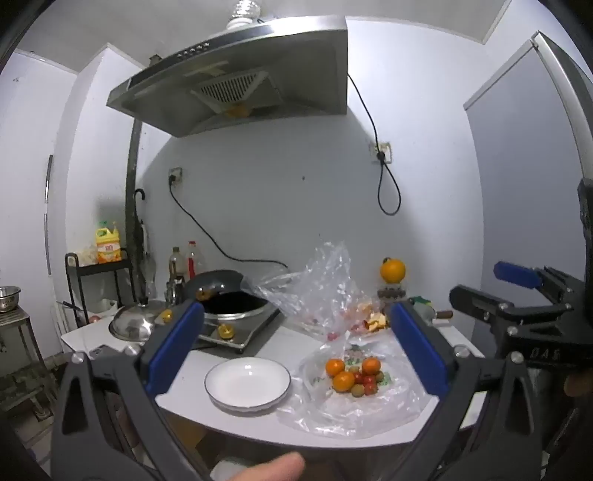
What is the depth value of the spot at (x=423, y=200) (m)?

It's 0.844 m away.

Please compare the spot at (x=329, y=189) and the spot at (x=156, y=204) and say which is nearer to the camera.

The nearer one is the spot at (x=329, y=189).

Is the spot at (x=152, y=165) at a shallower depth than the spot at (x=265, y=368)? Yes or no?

No.

